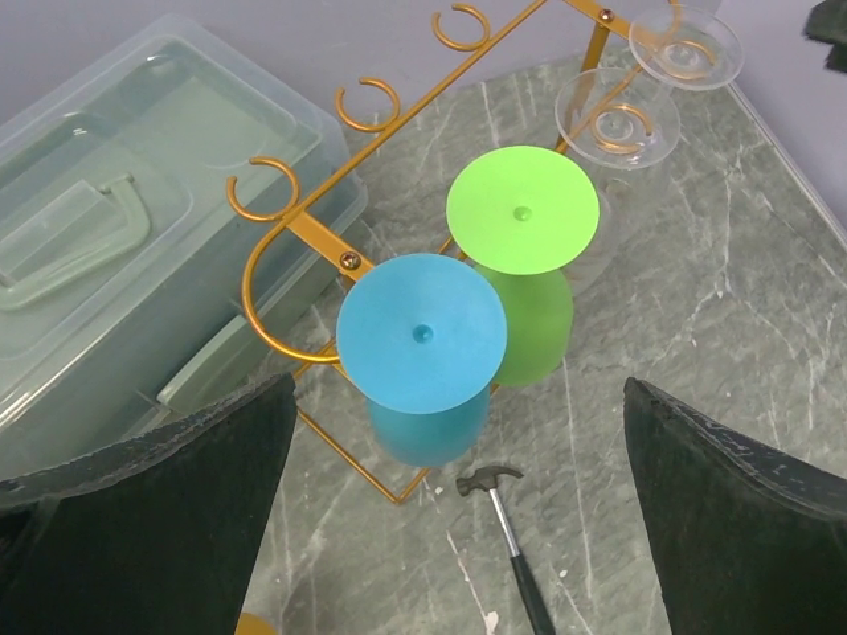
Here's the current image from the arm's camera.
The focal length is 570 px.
Input: Does the right side of the frame lie nearer to the gold rack at (293,218) than the left side does?
Output: no
Input: Which side of the image has the gold rack at (293,218) in it, right or left?
Output: left
